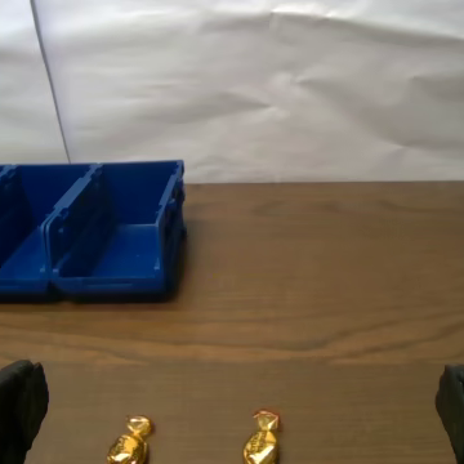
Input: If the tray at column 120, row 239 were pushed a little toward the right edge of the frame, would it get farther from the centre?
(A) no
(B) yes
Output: A
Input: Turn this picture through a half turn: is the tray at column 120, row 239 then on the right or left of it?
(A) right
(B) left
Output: A
